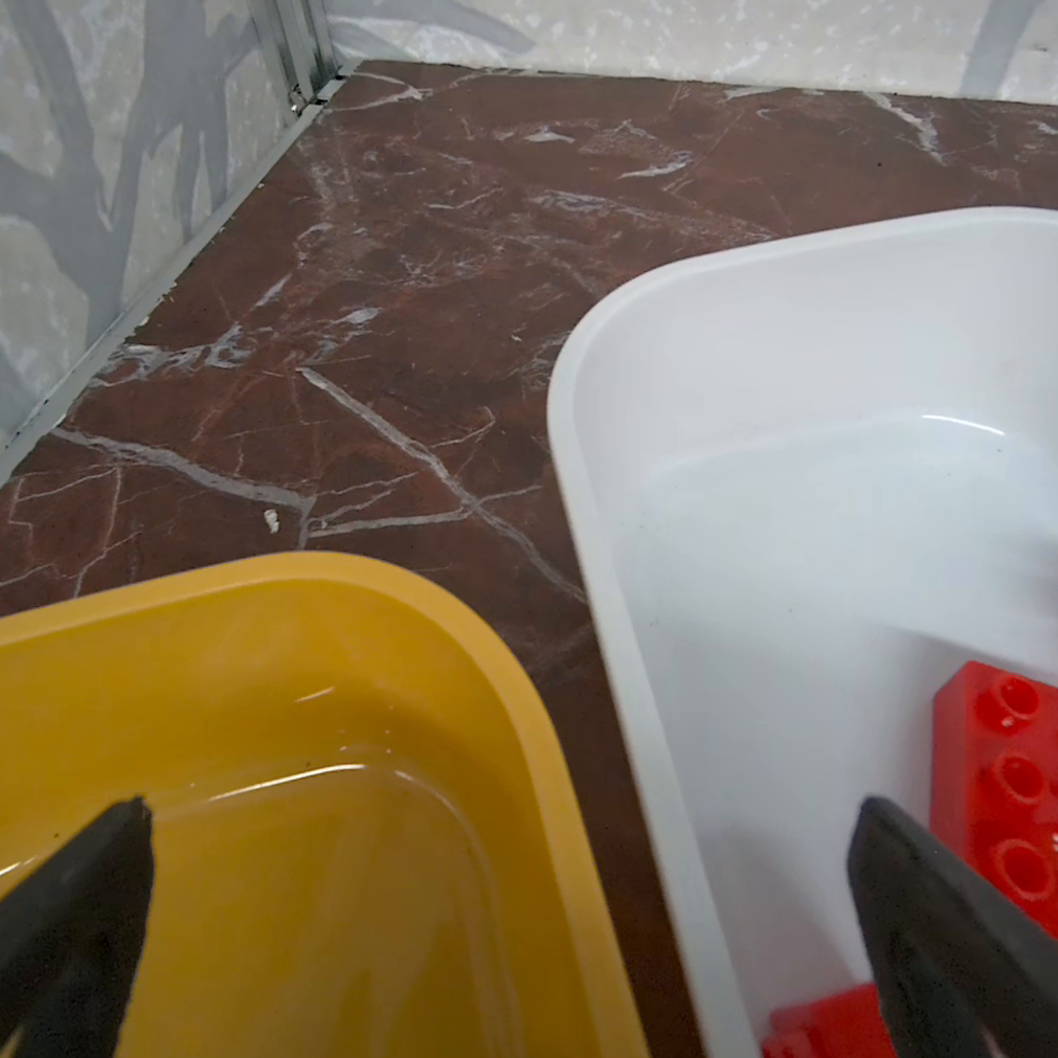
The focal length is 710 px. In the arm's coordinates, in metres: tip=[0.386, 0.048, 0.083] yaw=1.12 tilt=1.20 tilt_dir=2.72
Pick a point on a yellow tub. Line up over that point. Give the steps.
Yellow tub: at (374, 918)
Spot straight below the gripper: (520, 941)
Gap right in the picture ≈ -0.030 m
Gap up in the picture ≈ 0.005 m
Picture right, in the arm's axes = (cos(yaw), sin(yaw)) = (cos(1.12), sin(1.12)) = (0.436, 0.900)
Picture up, in the arm's axes = (-sin(yaw), cos(yaw)) = (-0.900, 0.436)
Move = gap right · picture right + gap up · picture up = -0.030 · (0.436, 0.900) + 0.005 · (-0.900, 0.436) = (-0.018, -0.025) m
New position = tip + move = (0.386, 0.048) + (-0.018, -0.025) = (0.368, 0.023) m
Distance to move = √((-0.018)² + (-0.025)²) = 0.031 m
Already lined up (within 0.02 m)? 0.031 ≥ 0.02, so no
